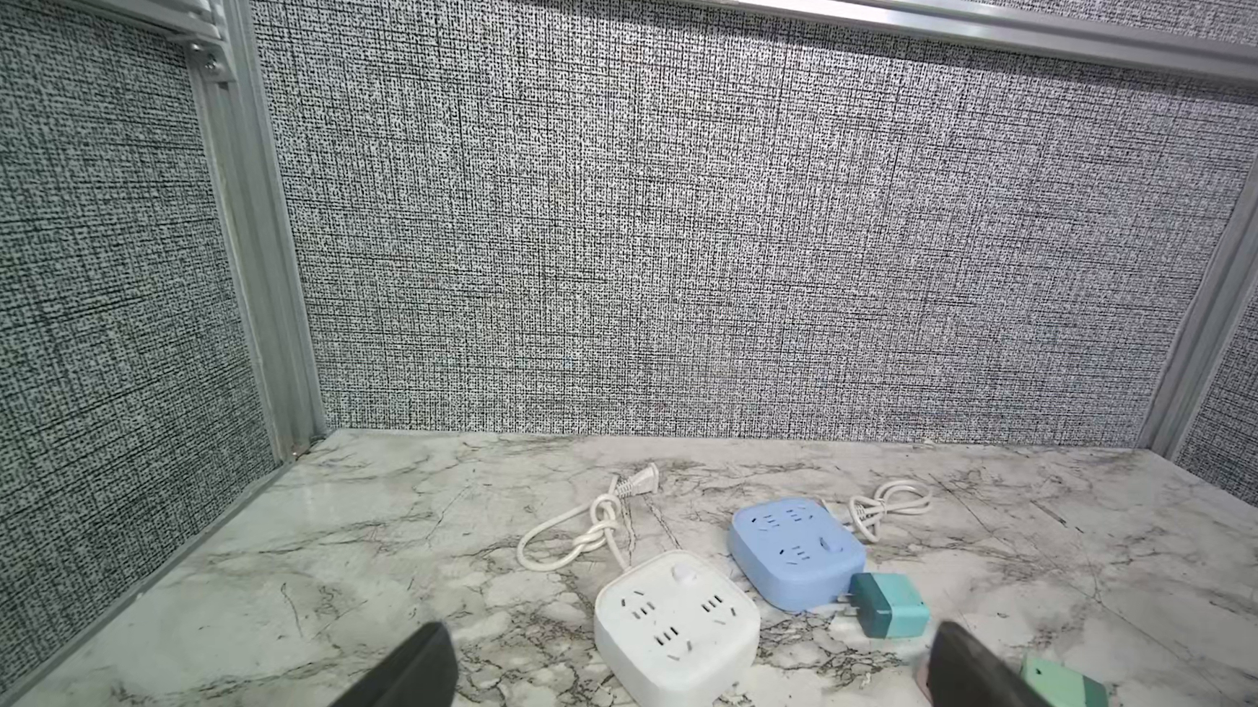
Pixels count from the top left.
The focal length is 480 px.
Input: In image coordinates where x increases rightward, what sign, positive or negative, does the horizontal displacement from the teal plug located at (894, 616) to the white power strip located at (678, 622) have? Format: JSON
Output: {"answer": "negative"}
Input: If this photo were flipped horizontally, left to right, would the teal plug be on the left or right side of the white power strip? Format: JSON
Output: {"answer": "left"}
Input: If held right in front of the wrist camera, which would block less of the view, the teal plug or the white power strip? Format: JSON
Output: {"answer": "the teal plug"}
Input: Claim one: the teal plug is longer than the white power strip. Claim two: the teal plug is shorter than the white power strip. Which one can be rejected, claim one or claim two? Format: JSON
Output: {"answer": "claim one"}
